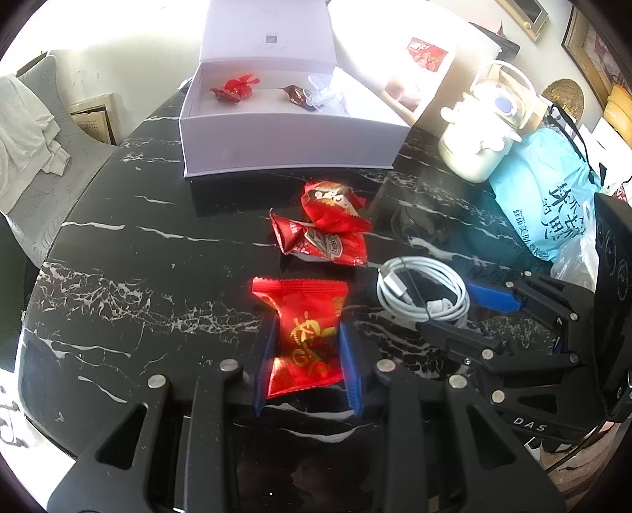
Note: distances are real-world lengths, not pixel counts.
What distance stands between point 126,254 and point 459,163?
15.61 inches

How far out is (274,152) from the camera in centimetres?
20.2

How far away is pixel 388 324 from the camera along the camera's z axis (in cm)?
15.8

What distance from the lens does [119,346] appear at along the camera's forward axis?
11.1 cm

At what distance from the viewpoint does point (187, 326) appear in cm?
13.0

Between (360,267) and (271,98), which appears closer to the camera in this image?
(360,267)

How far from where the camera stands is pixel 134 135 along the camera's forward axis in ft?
0.71

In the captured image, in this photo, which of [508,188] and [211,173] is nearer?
[211,173]

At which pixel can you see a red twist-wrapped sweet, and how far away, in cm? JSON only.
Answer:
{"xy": [233, 89], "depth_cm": 27.3}

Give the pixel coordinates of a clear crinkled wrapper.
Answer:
(327, 96)

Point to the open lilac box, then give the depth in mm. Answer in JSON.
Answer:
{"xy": [284, 145], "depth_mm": 199}

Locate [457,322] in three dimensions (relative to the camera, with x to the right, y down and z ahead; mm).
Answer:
(112, 51, 155)

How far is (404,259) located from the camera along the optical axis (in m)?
0.18

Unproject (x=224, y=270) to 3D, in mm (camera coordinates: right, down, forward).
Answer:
(-57, 10, 155)

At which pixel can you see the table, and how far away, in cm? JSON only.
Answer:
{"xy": [118, 245], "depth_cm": 14.5}

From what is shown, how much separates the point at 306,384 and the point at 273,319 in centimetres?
3.8

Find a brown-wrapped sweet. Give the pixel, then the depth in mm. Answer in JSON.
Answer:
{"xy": [296, 94], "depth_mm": 295}

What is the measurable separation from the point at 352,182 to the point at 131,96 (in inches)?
32.15

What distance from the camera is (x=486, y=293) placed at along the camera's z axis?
0.509 feet

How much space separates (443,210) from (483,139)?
0.395 ft

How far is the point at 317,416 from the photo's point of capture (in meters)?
0.12

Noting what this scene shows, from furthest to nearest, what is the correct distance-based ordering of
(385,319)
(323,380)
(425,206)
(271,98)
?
(271,98)
(425,206)
(385,319)
(323,380)

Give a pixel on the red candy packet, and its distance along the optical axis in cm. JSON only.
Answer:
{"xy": [306, 327], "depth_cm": 11.2}
